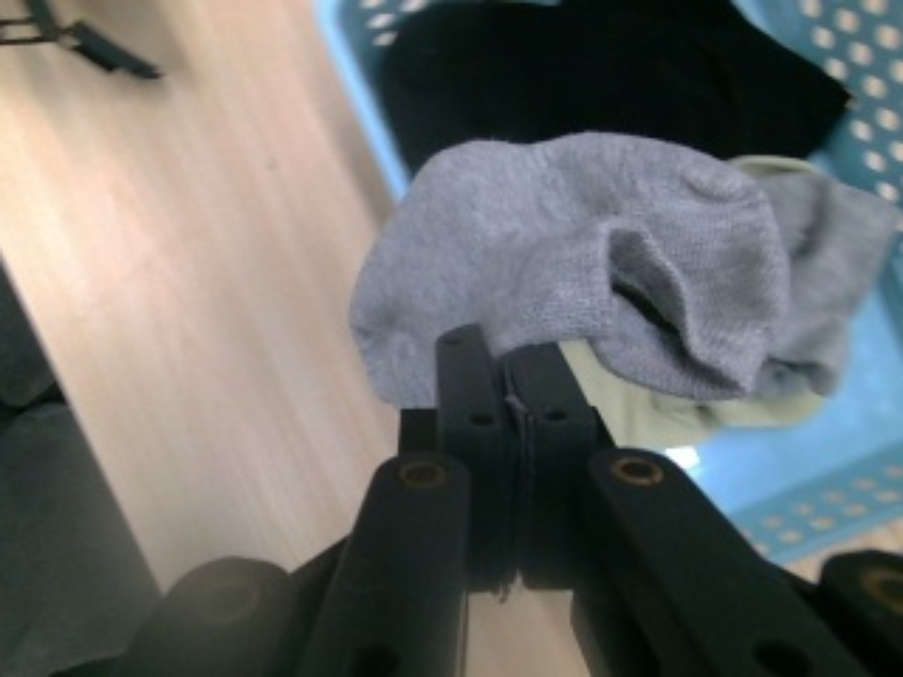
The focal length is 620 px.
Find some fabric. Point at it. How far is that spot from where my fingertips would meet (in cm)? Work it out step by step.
Where the fingertips would meet: at (484, 373), depth: about 11.2 cm
Fabric: at (658, 69), depth: about 28.1 cm
Ahead = object depth - fingertip depth = 28.1 - 11.2 = 16.9 cm
Right of the fingertips: about 9.3 cm
Down from the fingertips: about -13.0 cm
Distance = sqrt(ahead^2 + right^2 + down^2) = sqrt(16.9^2 + 9.3^2 + (-13.0)^2) = 23.3 cm
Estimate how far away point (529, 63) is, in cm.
29.1
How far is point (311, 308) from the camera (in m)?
0.313
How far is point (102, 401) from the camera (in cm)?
32.0
